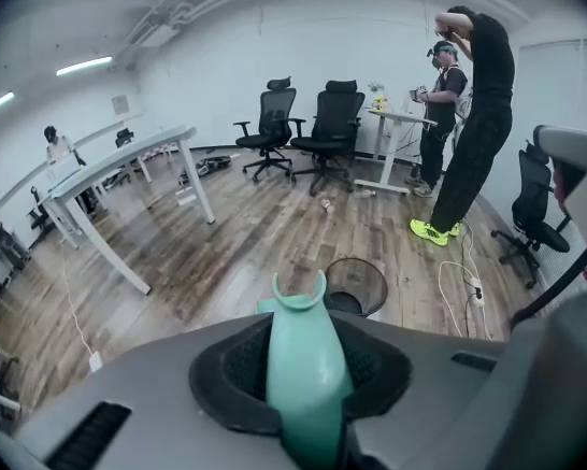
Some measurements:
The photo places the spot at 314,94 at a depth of 2.00 m.
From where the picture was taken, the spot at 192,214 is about 1.36 m away.
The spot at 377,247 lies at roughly 0.98 m from the camera.
